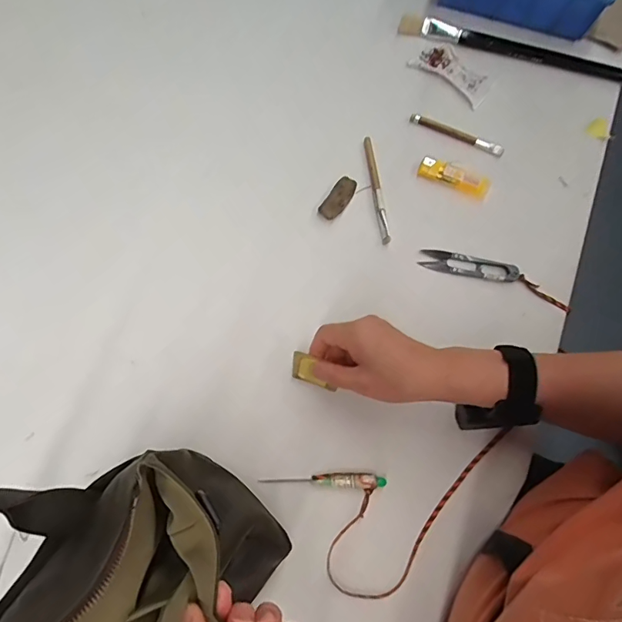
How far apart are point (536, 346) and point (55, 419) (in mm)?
492

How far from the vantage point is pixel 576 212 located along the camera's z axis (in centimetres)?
53.1

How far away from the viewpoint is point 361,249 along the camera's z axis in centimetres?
50.2

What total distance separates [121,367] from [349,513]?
0.265 m

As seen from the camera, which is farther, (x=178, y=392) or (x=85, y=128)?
(x=85, y=128)

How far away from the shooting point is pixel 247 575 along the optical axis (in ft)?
1.144

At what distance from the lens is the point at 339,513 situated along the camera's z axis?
1.396 feet

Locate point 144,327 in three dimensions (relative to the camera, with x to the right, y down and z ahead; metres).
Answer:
(-0.171, 0.017, 0.472)

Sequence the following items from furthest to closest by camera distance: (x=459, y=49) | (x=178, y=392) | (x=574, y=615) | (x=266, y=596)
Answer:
(x=459, y=49) → (x=178, y=392) → (x=266, y=596) → (x=574, y=615)

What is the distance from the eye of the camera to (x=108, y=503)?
270mm

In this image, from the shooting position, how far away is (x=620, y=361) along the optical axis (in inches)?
14.04

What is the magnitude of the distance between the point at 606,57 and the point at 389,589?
0.635 meters

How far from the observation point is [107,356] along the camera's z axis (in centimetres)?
46.6

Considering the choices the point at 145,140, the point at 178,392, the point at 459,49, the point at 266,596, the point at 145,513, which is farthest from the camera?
the point at 145,140

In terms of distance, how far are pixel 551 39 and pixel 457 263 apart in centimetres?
29.9

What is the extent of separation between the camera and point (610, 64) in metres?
0.543

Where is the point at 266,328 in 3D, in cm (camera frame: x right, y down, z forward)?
(-4.5, 1.8, 46.5)

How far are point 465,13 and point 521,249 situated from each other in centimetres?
30.2

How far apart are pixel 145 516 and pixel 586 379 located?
1.095 feet

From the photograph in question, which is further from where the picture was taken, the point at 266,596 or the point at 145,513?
the point at 266,596

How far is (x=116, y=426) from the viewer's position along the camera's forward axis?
0.453 metres

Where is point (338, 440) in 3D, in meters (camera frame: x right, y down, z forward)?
(0.027, 0.126, 0.448)

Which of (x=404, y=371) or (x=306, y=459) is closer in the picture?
(x=404, y=371)
